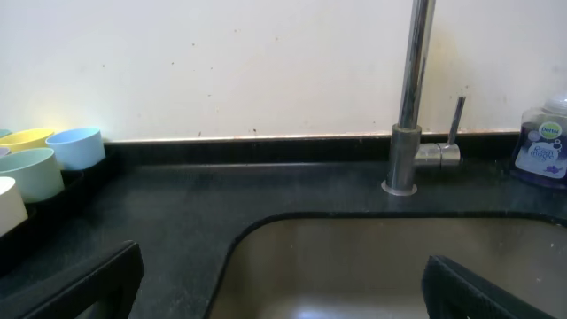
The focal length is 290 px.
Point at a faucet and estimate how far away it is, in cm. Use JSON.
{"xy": [412, 89], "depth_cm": 36.0}
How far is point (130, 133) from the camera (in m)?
0.54
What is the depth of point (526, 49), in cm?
42.7
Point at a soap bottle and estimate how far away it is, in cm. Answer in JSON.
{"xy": [541, 141], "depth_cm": 39.9}
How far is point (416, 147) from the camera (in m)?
0.39
